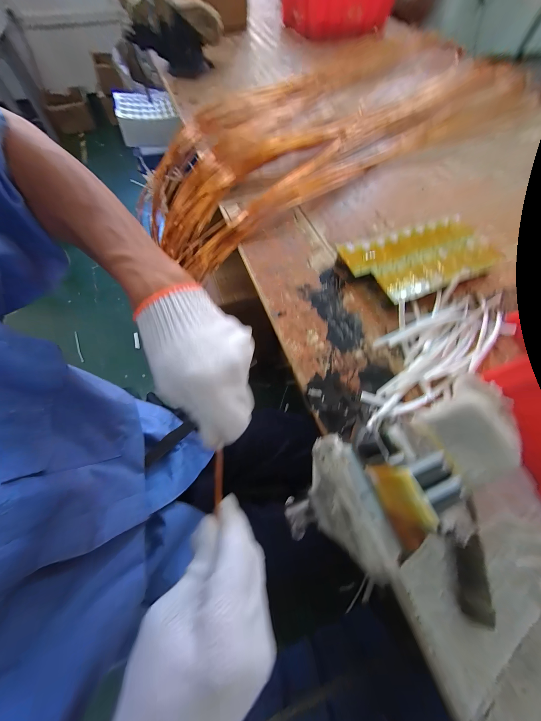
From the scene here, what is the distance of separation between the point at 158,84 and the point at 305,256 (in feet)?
7.212

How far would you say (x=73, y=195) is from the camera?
0.204 meters

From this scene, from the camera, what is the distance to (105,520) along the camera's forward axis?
0.253 meters

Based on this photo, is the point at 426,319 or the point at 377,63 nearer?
the point at 426,319

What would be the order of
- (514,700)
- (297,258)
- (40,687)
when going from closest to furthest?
(40,687) < (514,700) < (297,258)

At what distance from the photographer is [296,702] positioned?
626 mm

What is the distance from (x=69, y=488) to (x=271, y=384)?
3.047 ft

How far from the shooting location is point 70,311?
1357 mm

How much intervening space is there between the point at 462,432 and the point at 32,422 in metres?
0.414

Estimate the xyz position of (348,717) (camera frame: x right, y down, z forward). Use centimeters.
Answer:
(18.1, 83.2, 53.6)

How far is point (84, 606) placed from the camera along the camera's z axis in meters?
0.224

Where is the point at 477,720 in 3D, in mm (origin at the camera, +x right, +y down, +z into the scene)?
(206, 359, 230)

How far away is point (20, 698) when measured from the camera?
170mm

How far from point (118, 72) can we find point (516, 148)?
8.401ft

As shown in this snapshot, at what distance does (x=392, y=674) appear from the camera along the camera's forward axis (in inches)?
24.80

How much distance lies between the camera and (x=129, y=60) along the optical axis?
1.572 metres

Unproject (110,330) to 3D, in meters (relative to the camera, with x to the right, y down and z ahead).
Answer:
(-0.982, -0.186, 1.418)

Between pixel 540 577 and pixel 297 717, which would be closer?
pixel 540 577

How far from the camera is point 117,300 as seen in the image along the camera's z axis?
4.659 ft

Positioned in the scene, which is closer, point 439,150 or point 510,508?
point 510,508

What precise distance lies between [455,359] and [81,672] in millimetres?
564

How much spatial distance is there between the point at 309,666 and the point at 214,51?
2.148 meters

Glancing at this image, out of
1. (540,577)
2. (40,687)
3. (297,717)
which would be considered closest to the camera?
(40,687)
